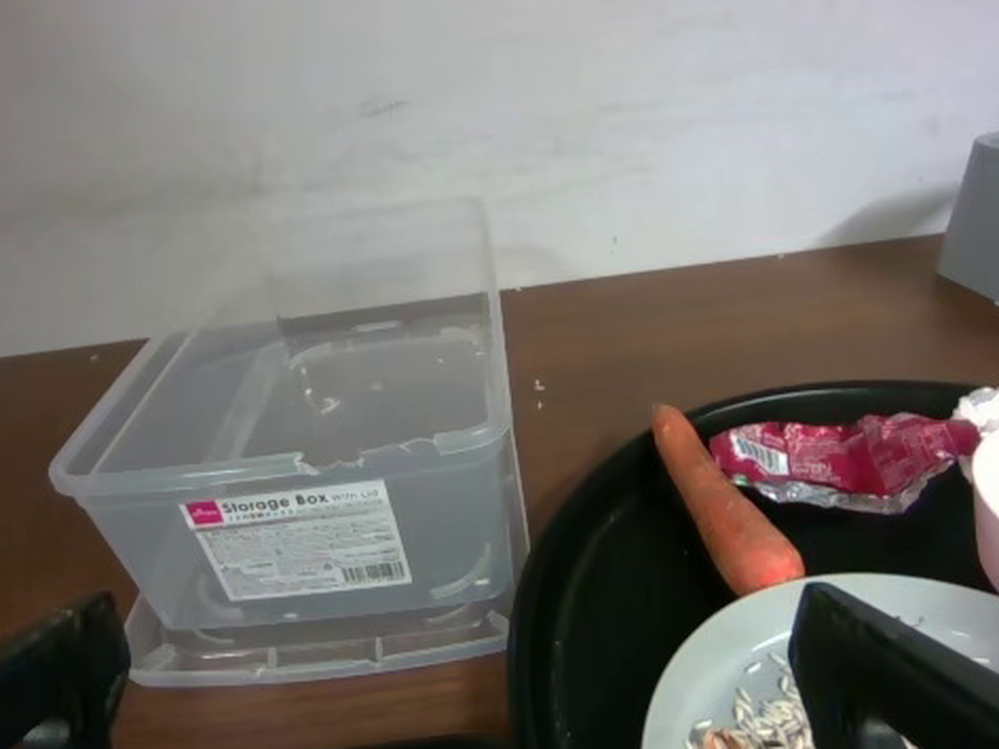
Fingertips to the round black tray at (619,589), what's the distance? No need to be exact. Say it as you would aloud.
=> twenty-four centimetres
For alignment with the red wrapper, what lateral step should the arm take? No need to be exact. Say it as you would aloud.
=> right by twenty centimetres
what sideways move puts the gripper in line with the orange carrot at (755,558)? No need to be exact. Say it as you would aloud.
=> right by twelve centimetres
